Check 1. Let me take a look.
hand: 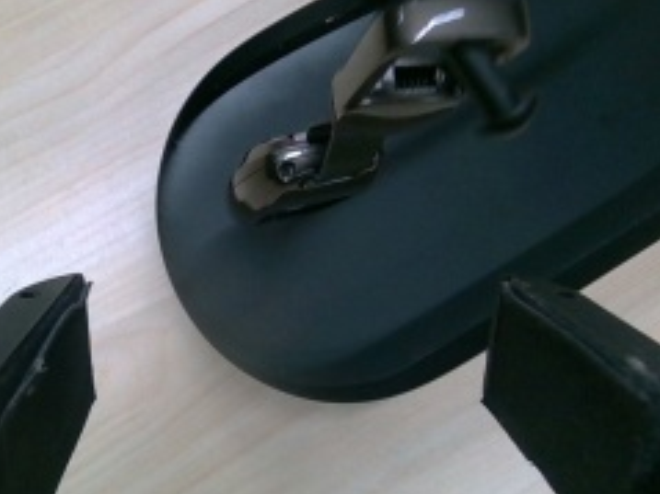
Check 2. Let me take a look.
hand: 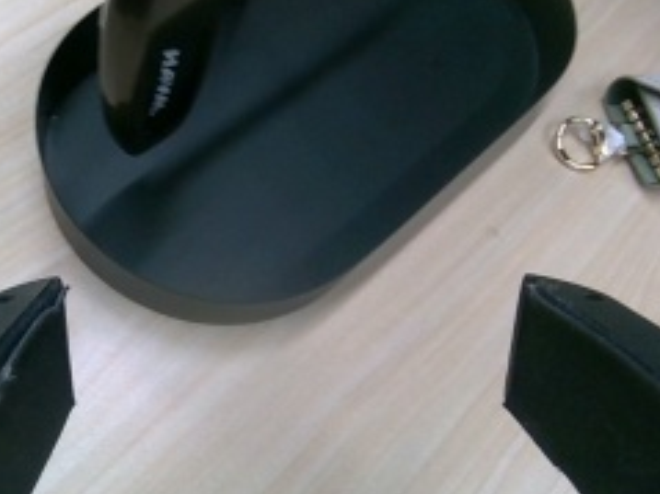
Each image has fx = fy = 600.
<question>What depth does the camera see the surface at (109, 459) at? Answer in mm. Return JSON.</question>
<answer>{"result_mm": 201}</answer>
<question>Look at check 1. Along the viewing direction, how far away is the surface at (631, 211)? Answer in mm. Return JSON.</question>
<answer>{"result_mm": 299}</answer>
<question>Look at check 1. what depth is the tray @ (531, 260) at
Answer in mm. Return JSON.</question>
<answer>{"result_mm": 286}</answer>
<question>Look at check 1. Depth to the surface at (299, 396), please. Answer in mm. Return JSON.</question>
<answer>{"result_mm": 245}</answer>
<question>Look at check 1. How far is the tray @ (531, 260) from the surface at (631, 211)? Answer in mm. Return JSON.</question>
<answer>{"result_mm": 53}</answer>
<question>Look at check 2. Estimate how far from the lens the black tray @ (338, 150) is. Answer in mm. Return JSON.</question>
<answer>{"result_mm": 288}</answer>
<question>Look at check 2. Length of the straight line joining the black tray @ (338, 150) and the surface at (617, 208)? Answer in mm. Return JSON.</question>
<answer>{"result_mm": 150}</answer>
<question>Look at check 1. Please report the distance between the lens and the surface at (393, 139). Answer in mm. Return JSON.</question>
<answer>{"result_mm": 273}</answer>
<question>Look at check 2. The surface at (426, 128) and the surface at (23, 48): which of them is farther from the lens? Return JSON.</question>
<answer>{"result": "surface at (426, 128)"}</answer>
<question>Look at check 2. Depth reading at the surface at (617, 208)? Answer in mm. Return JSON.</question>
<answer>{"result_mm": 333}</answer>
